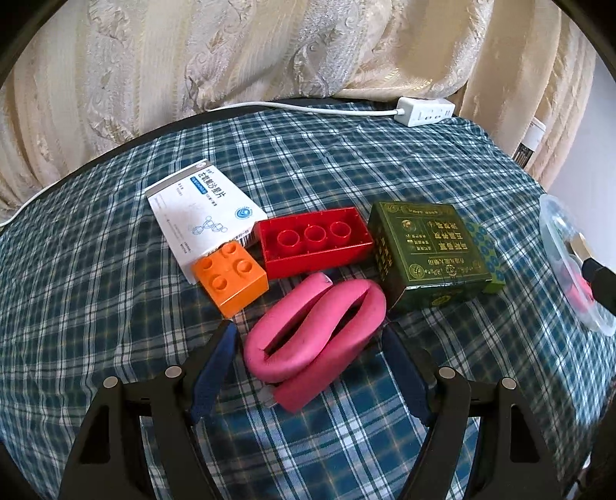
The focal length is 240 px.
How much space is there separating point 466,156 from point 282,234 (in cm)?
32.1

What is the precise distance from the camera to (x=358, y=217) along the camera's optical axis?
0.473ft

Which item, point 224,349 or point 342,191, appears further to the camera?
point 342,191

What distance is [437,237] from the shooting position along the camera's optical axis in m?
0.127

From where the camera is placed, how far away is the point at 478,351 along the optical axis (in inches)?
4.63

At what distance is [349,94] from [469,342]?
0.376 m

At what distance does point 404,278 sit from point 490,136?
2.028ft

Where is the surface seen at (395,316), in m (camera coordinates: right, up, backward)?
(0.050, -0.033, -0.130)

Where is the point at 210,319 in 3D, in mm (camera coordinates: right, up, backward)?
(-55, -33, -123)

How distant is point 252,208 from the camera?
0.148 meters

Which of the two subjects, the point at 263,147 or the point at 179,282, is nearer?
the point at 179,282

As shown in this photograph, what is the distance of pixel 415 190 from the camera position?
0.204 m

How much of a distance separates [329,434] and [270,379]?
0.137 feet

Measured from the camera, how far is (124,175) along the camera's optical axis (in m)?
0.206

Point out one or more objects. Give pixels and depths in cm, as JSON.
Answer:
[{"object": "red brick", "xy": [314, 240], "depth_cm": 13.4}, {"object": "plaid tablecloth", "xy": [116, 308], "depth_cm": 11.9}, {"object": "white medicine box", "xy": [200, 212], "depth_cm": 14.4}, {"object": "pink foam roll", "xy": [314, 340], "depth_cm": 10.2}]

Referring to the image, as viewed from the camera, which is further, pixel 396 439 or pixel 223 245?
pixel 223 245

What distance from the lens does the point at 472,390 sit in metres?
0.060

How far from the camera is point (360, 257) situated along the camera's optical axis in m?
0.143
